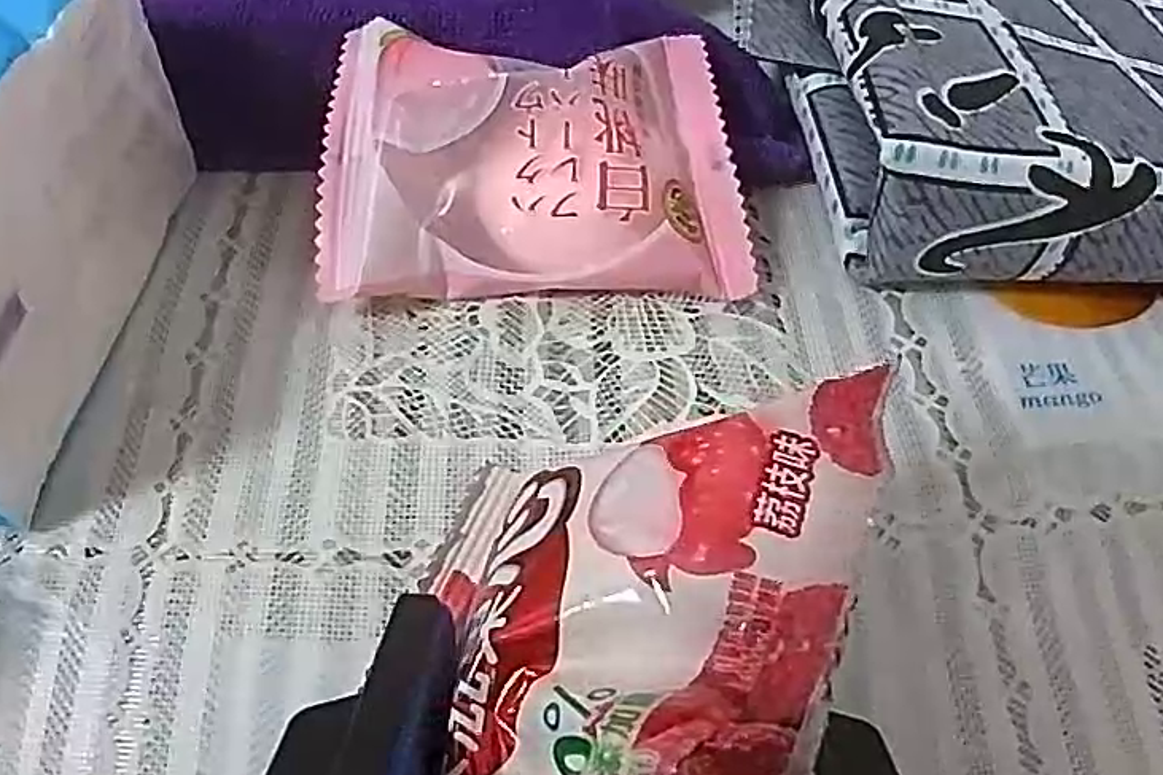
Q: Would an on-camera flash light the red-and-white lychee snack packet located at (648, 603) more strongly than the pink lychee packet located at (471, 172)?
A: yes
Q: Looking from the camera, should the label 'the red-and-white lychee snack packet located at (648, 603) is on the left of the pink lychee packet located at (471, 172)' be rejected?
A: yes
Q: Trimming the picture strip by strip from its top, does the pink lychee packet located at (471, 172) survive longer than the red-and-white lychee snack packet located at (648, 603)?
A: no
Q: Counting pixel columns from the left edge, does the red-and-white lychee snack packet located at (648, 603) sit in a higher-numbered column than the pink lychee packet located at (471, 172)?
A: yes
